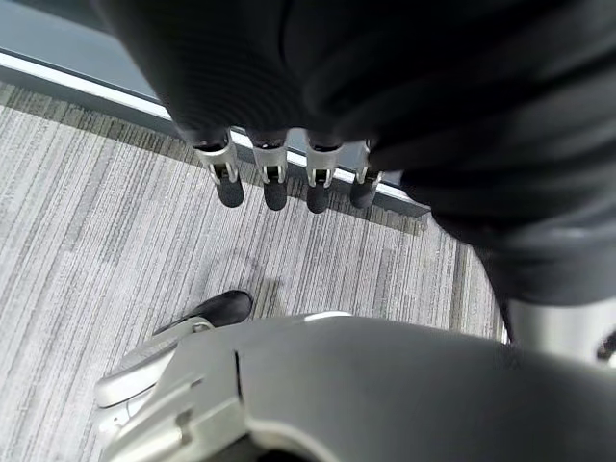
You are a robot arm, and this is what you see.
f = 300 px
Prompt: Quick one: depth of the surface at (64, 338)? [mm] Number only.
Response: 474

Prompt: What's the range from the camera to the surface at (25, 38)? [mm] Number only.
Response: 405

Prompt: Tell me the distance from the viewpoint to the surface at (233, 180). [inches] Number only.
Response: 6.4

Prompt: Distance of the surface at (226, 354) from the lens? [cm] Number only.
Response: 14.0

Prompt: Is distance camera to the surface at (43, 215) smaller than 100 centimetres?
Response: Yep

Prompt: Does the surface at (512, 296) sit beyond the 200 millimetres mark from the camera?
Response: Nope

